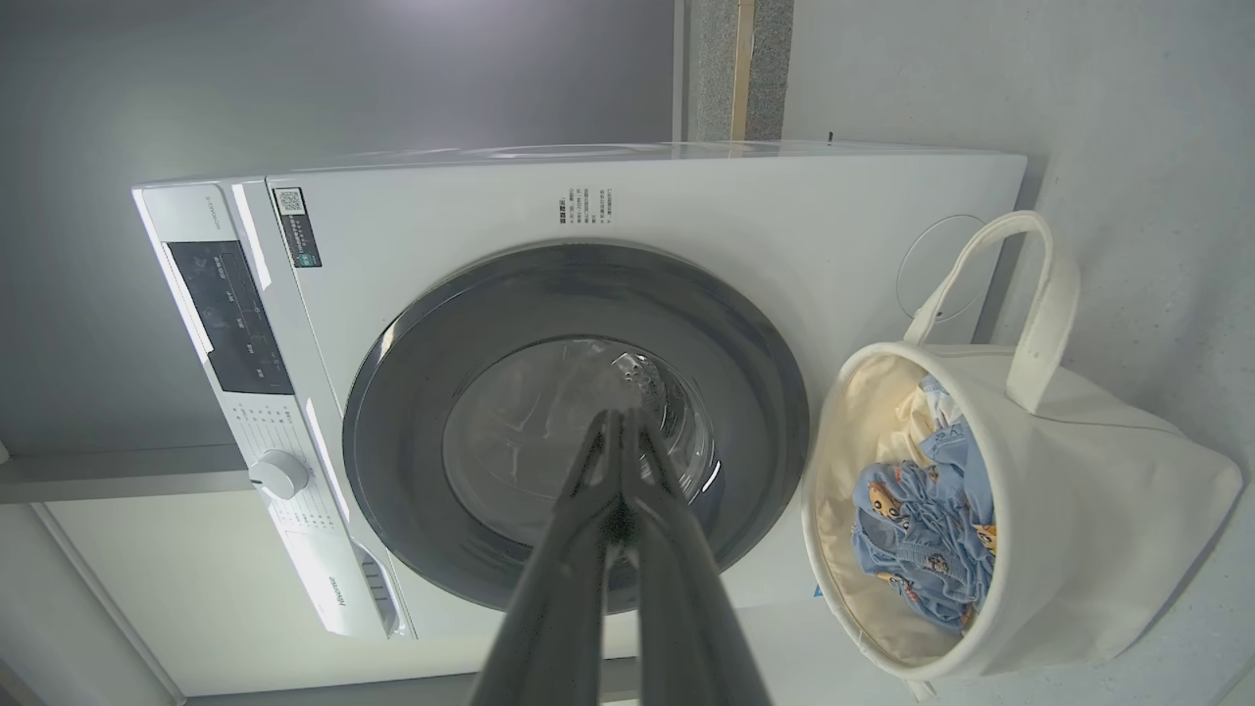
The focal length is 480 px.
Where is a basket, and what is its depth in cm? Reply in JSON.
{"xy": [1087, 548], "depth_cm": 31.6}
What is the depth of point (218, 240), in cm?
39.0
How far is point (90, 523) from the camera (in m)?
1.21
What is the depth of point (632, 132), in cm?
129.6
